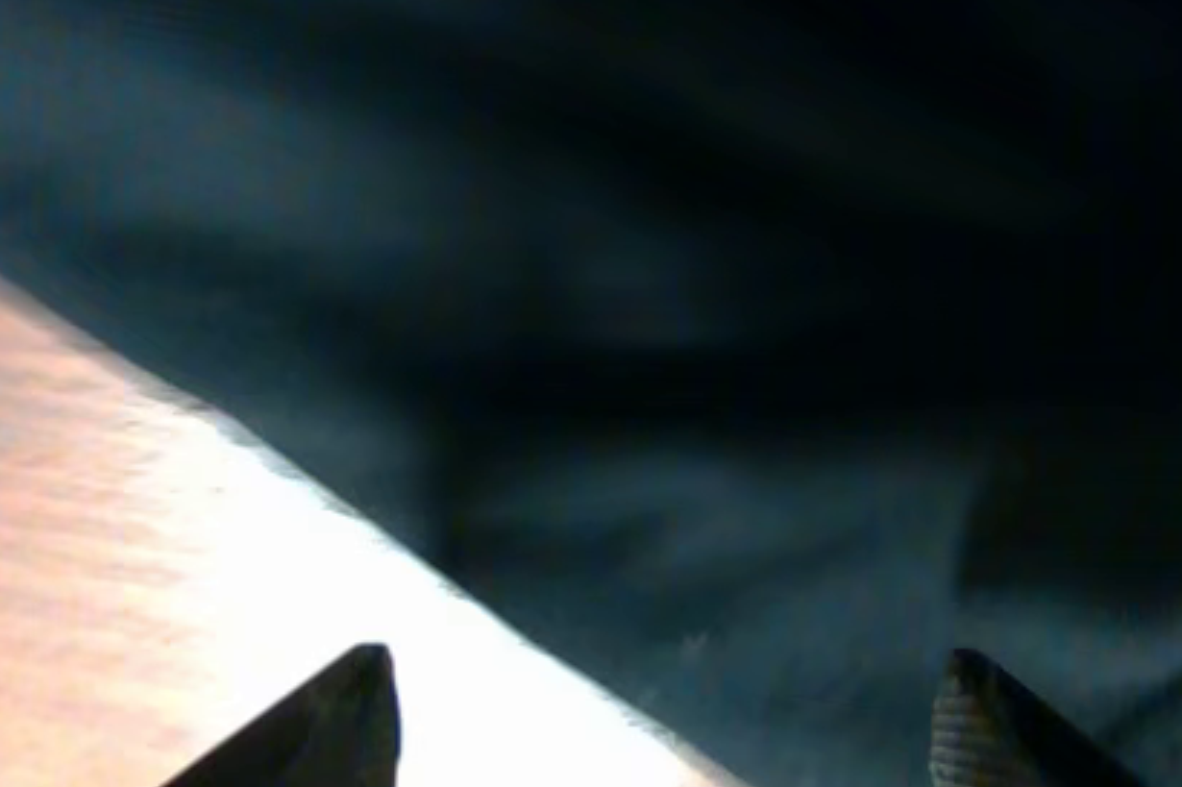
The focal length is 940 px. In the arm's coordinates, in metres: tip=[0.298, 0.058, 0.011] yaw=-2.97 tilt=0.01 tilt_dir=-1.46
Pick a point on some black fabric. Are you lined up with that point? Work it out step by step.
Black fabric: at (886, 269)
Going straight down, the gripper lands at: (669, 555)
Offset right in the picture ≈ 0.025 m
Offset up in the picture ≈ 0.037 m
Picture right, in the arm's axes = (cos(yaw), sin(yaw)) = (cos(-2.97), sin(-2.97)) = (-0.985, -0.171)
Picture up, in the arm's axes = (-sin(yaw), cos(yaw)) = (0.171, -0.985)
Move = offset right * picture right + offset up * picture up = 0.025 * (-0.985, -0.171) + 0.037 * (0.171, -0.985) = (-0.018, -0.041) m
New position = tip + move = (0.298, 0.058) + (-0.018, -0.041) = (0.280, 0.017) m
Length of the move = sqrt((-0.018)^2 + (-0.041)^2) = 0.045 m
Lined up (within 0.02 m)? 0.045 >= 0.02, so no
